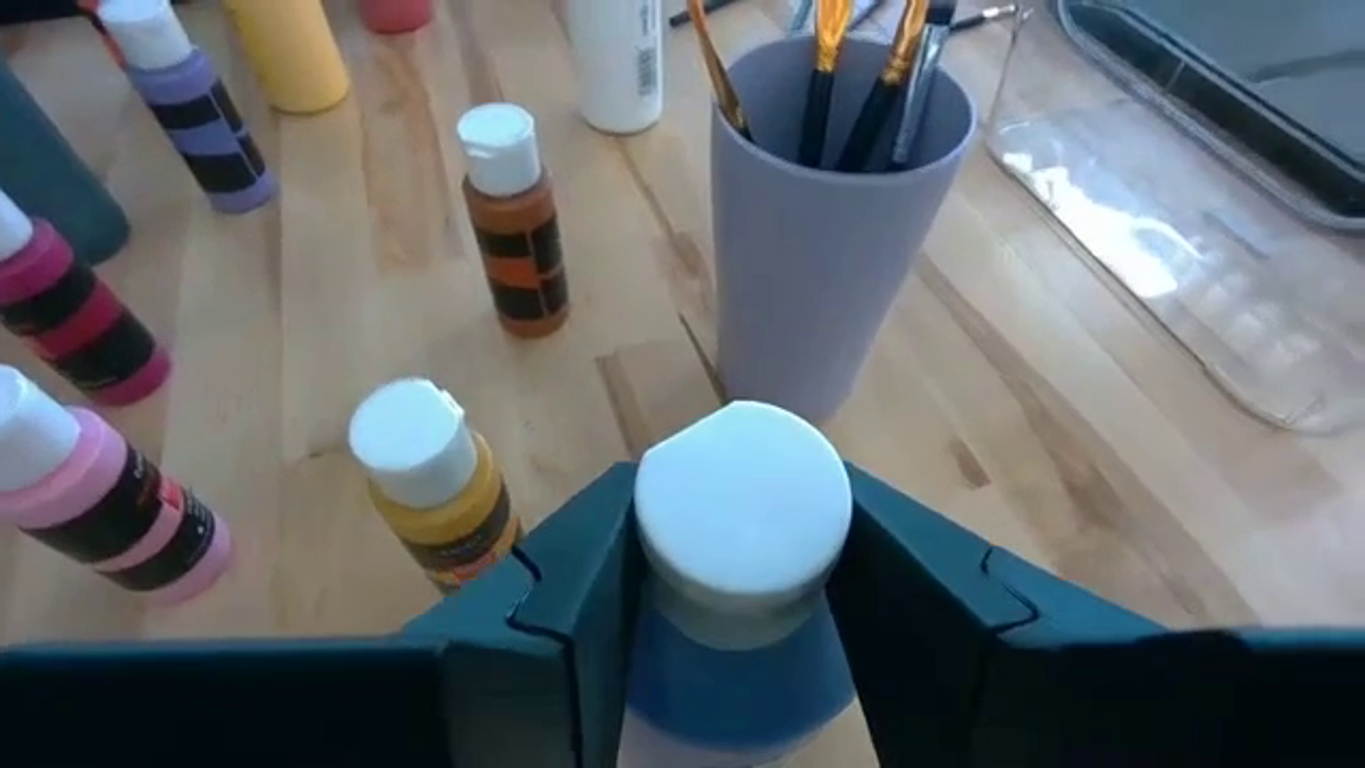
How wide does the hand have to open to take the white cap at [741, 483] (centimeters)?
about 2.7 cm
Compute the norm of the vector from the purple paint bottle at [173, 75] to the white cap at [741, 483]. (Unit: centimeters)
about 34.8 cm
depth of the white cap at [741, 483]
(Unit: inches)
about 3.6 in
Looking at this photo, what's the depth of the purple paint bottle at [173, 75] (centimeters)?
about 30.4 cm
